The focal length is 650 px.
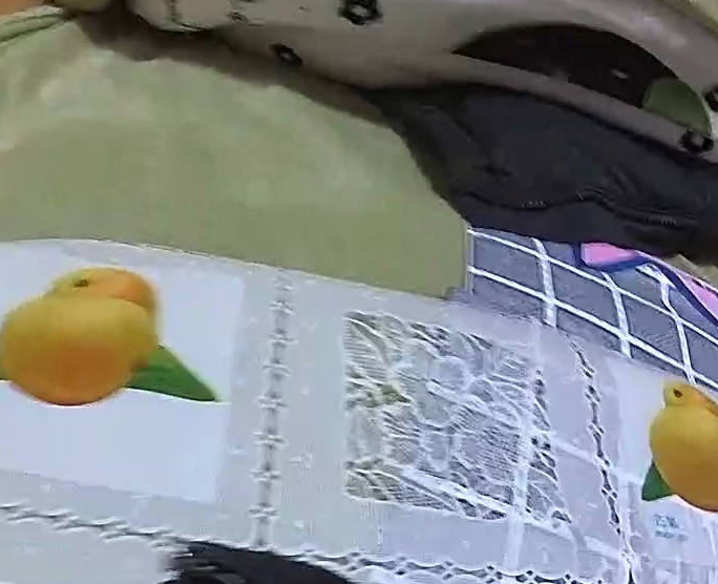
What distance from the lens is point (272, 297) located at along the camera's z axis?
231 mm

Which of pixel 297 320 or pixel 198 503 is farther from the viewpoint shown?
pixel 297 320

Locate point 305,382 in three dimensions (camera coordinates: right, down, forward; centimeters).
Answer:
(-1.7, 2.9, 20.5)

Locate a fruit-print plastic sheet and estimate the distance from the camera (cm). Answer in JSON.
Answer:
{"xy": [321, 436], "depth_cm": 19.0}

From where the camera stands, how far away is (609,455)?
0.221 metres

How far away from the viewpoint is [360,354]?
221mm

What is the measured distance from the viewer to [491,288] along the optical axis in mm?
292

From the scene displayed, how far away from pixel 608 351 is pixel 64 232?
23.4 cm

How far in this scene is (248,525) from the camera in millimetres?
160

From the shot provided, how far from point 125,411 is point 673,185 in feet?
1.259

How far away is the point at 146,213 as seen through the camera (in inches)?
10.83

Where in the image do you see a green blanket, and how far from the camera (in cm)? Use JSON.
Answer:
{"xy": [59, 131], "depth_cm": 33.2}

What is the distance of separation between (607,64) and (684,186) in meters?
0.095

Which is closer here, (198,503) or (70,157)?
(198,503)

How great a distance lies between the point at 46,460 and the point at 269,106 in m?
0.309

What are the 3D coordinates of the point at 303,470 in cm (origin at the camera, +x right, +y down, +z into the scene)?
(-1.5, 5.1, 17.9)

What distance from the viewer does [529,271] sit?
318 millimetres

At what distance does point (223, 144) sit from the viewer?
0.351 meters

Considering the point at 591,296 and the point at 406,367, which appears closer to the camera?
the point at 406,367
